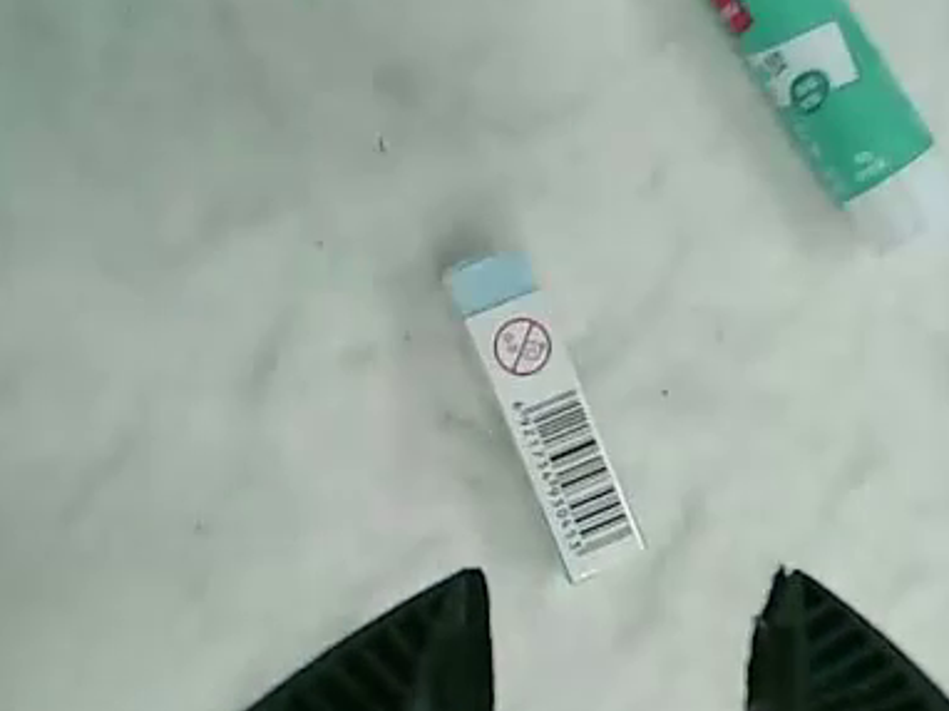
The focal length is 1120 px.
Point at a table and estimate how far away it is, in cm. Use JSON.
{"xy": [110, 351], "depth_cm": 19.9}
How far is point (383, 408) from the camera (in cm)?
20.7
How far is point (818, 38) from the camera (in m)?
0.194
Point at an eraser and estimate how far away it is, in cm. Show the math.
Pixel: (547, 421)
Edge pixels: (481, 256), (606, 562)
Size in the image = √((606 − 481)² + (562 − 256)²) = 331 px
Actual size ≈ 5.9 cm
Depth = focal length × actual size / size in the image = 1120 × 5.9 / 331 = 20.0 cm
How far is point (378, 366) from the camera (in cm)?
20.6
